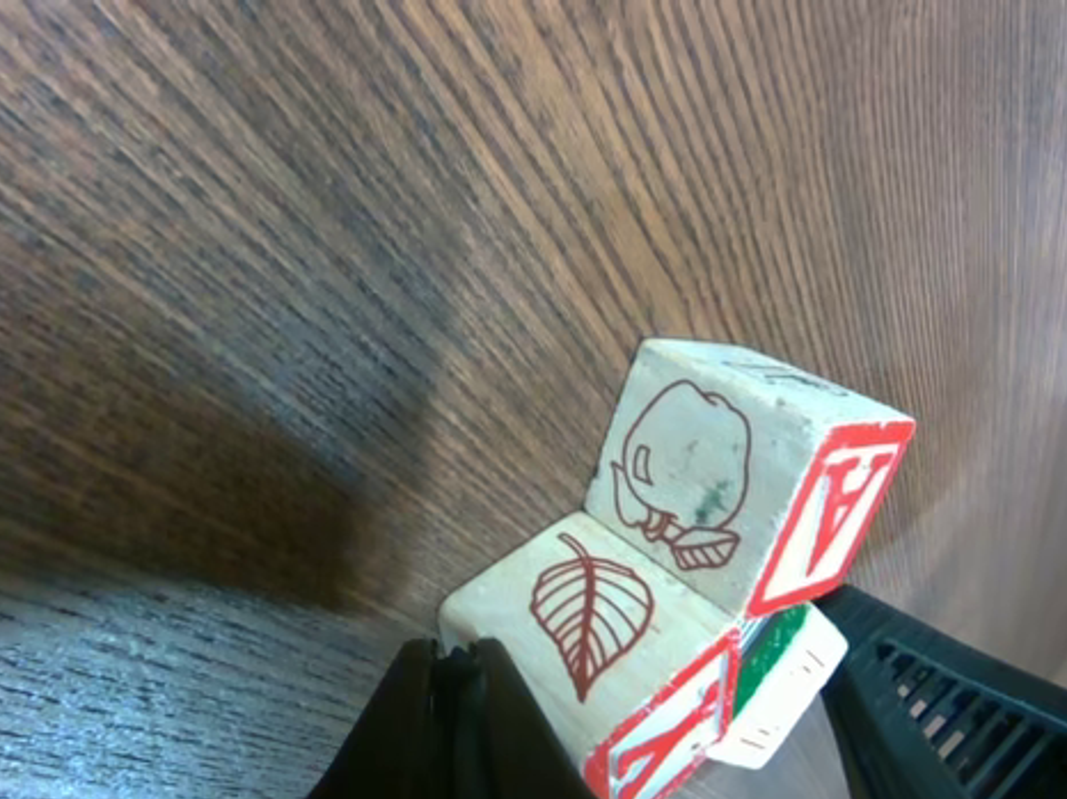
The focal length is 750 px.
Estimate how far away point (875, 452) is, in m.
0.100
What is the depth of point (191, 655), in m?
0.084
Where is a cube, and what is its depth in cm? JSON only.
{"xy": [619, 642], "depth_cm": 9.6}
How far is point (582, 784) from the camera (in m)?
0.059
